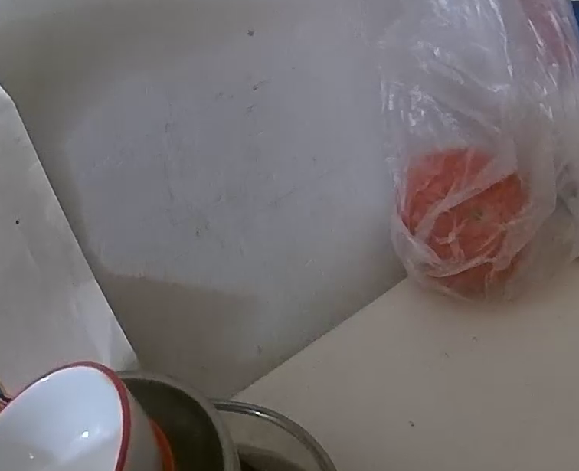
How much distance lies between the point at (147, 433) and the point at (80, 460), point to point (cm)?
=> Around 4.6 cm
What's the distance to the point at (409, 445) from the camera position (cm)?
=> Around 21.2 cm
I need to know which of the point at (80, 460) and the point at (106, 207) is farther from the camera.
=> The point at (106, 207)
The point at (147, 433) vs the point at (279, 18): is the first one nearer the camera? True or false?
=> True
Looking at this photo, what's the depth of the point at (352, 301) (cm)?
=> Around 31.2 cm
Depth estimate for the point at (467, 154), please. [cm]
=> Around 24.8 cm
